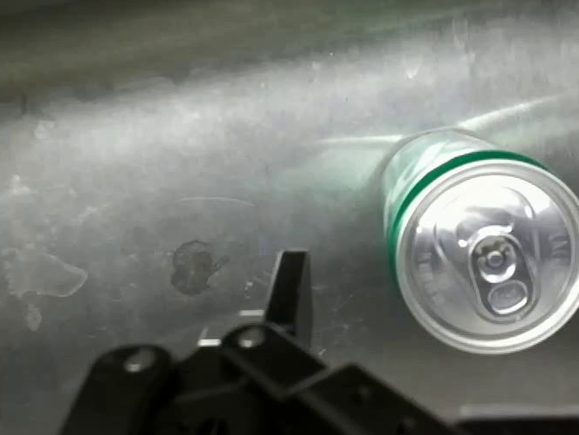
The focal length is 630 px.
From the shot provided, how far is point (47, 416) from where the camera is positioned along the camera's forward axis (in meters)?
0.302

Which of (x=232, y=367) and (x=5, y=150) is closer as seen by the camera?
(x=232, y=367)

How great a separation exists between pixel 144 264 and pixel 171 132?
0.059m

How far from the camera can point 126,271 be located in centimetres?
28.7

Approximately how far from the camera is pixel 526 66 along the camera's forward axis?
253mm

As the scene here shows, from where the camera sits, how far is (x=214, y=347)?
118 mm

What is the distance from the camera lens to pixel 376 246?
0.899 feet

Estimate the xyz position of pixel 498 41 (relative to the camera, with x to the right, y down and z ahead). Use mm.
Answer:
(86, -73, 252)

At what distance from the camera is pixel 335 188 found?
27.1 cm

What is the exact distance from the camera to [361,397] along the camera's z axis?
9.1cm

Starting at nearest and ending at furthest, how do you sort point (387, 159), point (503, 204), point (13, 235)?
1. point (503, 204)
2. point (387, 159)
3. point (13, 235)

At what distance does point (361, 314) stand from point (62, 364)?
13.4cm

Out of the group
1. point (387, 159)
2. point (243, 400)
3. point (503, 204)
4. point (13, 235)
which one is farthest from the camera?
point (13, 235)

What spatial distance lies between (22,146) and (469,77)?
0.625 ft

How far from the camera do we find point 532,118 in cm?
25.6

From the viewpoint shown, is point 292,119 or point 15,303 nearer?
point 292,119

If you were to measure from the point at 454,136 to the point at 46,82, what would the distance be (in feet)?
0.559

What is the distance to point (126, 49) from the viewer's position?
0.879 feet

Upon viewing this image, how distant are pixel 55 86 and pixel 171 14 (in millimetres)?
58

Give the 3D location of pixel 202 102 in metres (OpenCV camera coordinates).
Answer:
(-0.036, -0.048, 0.270)

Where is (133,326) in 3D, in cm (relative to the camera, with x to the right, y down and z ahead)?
(-6.8, 4.8, 29.1)

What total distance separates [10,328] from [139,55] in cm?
13.3

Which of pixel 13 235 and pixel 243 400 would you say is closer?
pixel 243 400
